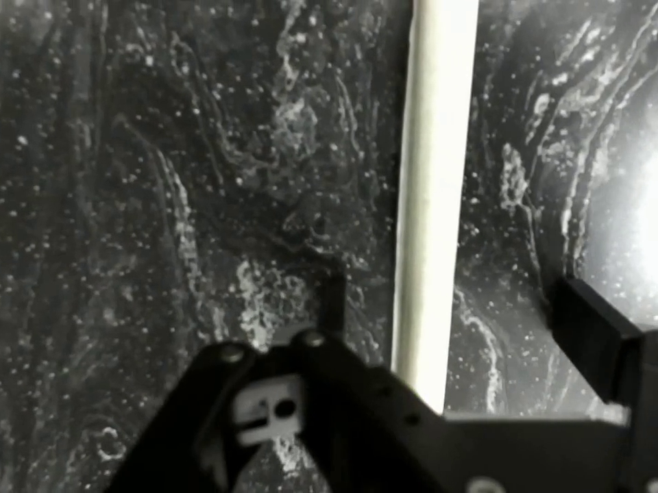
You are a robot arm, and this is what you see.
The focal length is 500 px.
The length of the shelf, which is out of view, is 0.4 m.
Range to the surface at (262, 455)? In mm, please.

192

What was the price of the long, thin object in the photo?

The photo cannot tell.

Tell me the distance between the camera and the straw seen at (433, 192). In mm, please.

143

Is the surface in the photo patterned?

Yes, the surface is patterned.

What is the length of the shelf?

The length of the shelf is 0.4 m.

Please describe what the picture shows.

A long, pale, rod-like object lies on a dark, marbled surface with white veins and specks, with black gripper parts visible along the bottom and right of the picture.

